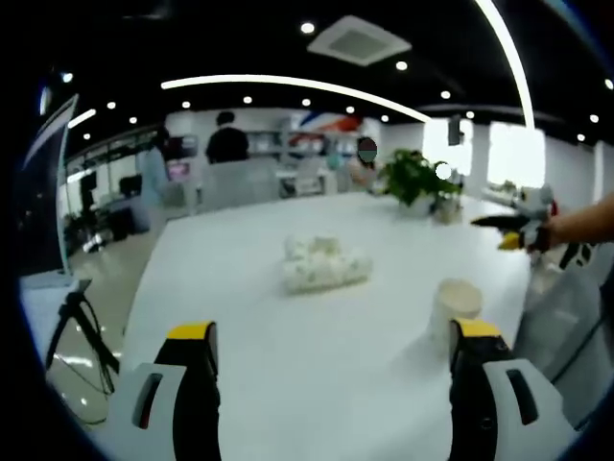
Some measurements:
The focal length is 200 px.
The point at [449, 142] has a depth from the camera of 1918 mm.
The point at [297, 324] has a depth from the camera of 303 mm.
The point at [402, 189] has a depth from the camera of 834 mm.
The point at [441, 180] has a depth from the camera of 771 mm.
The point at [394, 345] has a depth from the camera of 258 mm.
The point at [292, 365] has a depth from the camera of 228 mm.
